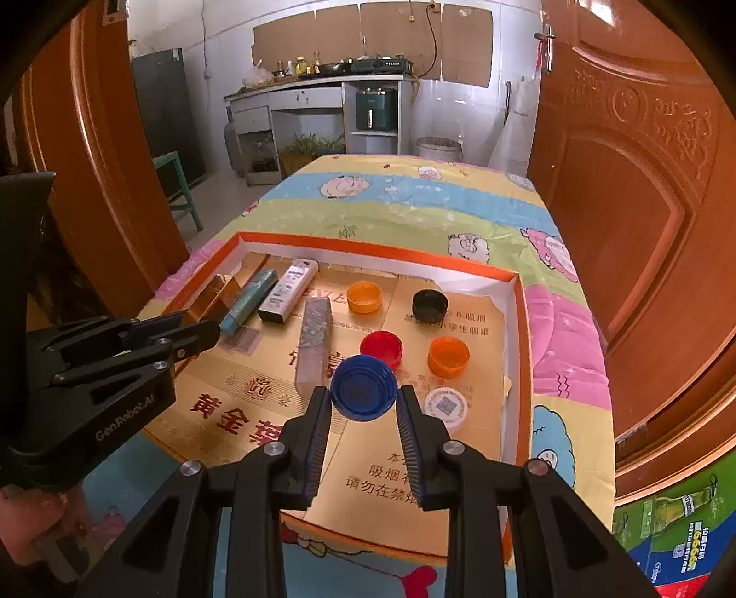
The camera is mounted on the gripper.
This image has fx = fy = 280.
- the red cap seen at (381,347) depth value: 206 millimeters.
- more remote of the blue bottle cap seen at (363,386) and the spot at (427,105): The spot at (427,105).
- depth separation the spot at (511,246) to the spot at (499,142): 837 millimeters.
- the spot at (268,337) depth from viewpoint: 228 millimeters.
- lens-to-spot at (577,181) distance: 519 millimeters.
- the spot at (375,505) camera range: 134 millimeters.
- camera range to the spot at (300,150): 1621 millimeters.
